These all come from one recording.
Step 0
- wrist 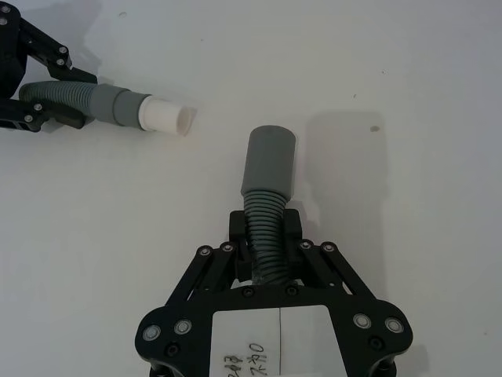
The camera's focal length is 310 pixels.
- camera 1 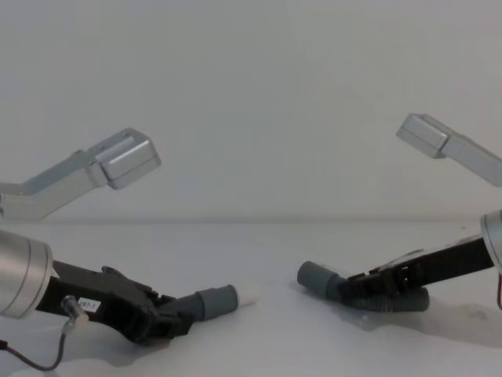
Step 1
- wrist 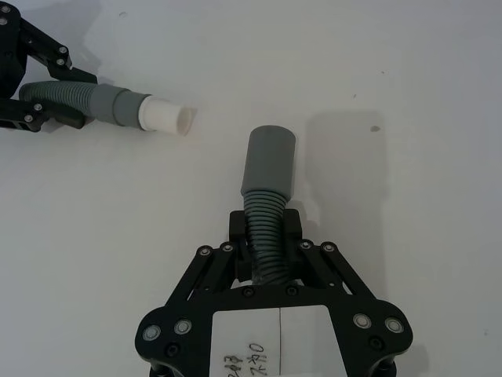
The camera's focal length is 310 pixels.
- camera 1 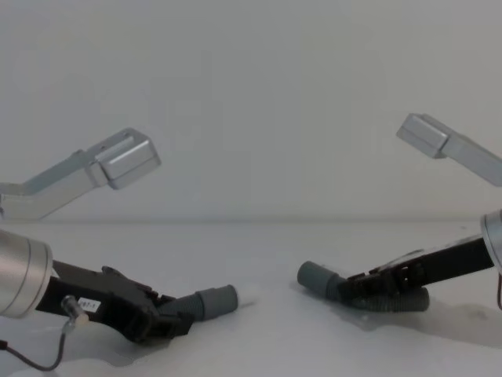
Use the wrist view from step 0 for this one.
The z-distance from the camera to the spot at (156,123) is 0.194 metres.
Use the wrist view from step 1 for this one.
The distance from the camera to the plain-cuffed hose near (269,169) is 0.169 metres.
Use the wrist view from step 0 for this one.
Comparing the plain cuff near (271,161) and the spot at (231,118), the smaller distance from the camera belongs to the plain cuff near (271,161).
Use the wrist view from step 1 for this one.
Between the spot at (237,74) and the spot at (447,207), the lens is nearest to the spot at (447,207).
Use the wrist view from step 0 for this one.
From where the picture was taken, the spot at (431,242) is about 0.152 metres away.
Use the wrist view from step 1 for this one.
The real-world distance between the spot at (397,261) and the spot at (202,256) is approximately 0.095 metres.
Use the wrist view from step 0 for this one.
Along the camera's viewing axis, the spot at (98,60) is 0.253 metres out.
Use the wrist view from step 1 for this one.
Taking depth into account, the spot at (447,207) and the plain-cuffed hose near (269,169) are 0.093 metres apart.
